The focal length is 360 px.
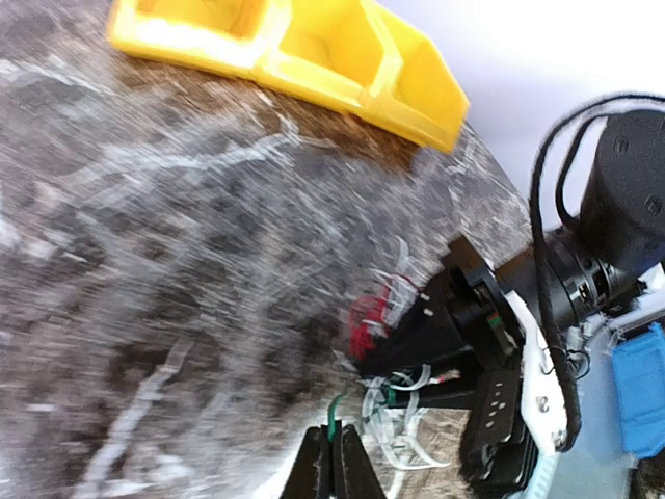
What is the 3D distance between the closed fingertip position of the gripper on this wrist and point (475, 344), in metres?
0.11

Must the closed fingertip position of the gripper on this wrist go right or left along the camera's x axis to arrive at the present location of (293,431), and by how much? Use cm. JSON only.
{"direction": "left", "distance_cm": 2.0}

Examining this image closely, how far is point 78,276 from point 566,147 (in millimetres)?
702

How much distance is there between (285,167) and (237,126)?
0.169ft

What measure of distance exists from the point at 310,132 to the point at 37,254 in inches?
9.40

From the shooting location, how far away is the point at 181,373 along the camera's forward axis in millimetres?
171

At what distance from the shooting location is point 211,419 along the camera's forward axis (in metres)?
0.17

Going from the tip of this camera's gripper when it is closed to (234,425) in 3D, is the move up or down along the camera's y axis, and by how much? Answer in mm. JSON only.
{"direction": "down", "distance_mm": 40}

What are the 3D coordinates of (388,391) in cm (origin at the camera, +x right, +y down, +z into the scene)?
(4.3, 9.4, 22.5)

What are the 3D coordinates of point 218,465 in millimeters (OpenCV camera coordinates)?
(-55, 112, 159)

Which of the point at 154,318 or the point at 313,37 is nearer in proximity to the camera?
the point at 154,318

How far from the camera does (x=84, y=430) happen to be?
0.428 feet

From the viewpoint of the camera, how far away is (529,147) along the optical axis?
567mm

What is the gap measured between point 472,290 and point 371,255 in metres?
0.12

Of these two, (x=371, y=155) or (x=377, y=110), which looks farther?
(x=371, y=155)

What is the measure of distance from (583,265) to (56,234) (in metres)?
0.29

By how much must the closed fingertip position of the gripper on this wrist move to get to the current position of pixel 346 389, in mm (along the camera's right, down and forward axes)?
(12, 35, 127)

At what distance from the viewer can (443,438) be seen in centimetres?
24.3

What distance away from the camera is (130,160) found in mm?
203

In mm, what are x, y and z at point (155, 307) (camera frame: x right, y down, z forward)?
(-92, 30, 178)

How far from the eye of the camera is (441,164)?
41.9cm

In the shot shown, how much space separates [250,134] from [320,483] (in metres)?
0.25

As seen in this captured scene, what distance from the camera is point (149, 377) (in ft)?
0.53

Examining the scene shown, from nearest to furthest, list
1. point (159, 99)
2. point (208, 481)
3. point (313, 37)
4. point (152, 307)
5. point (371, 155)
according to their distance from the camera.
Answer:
point (208, 481) → point (152, 307) → point (159, 99) → point (371, 155) → point (313, 37)

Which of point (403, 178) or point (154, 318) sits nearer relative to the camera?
point (154, 318)

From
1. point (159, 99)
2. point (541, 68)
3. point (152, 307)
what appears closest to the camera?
point (152, 307)

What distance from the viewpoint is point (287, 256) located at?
0.785 feet
